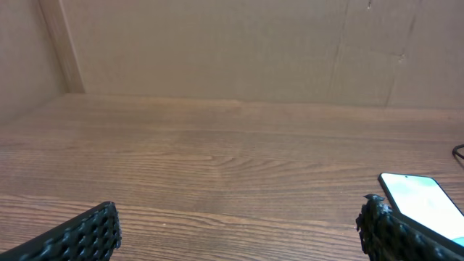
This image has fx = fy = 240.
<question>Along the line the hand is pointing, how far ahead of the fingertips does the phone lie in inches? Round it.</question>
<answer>7</answer>
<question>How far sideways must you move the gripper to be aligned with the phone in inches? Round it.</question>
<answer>right 10</answer>
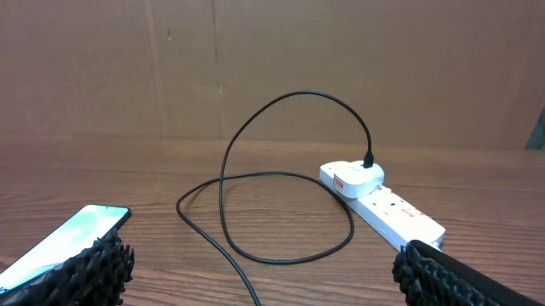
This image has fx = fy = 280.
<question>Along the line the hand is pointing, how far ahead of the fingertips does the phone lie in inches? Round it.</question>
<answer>9</answer>
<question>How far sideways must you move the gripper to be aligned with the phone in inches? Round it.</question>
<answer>left 9</answer>
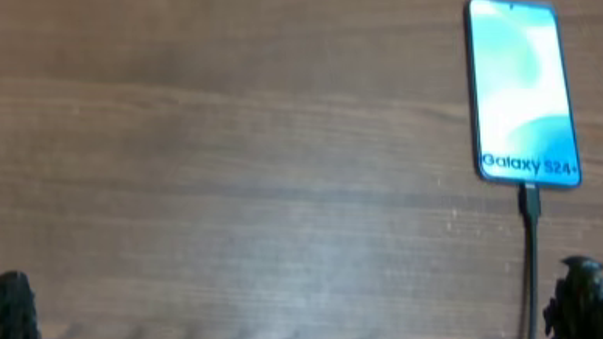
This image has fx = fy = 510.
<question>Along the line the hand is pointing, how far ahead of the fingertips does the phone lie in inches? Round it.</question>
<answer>11</answer>
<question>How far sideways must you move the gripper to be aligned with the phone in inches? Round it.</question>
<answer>right 7</answer>
